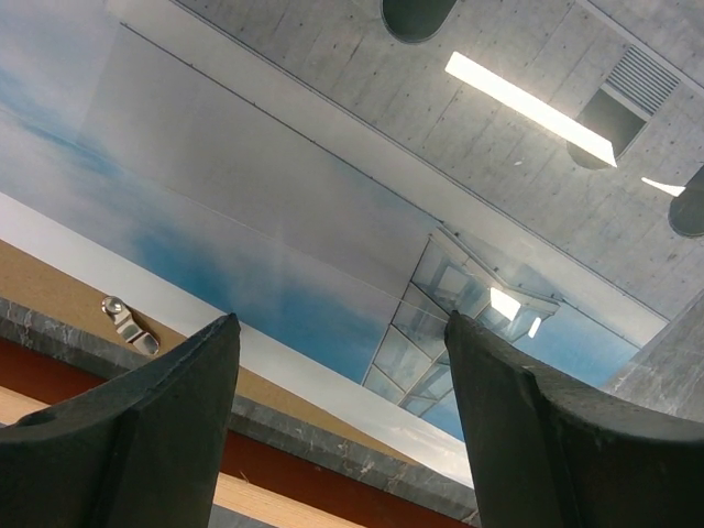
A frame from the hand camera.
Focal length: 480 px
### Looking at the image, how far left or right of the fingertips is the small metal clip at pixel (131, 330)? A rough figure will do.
Left by 3 inches.

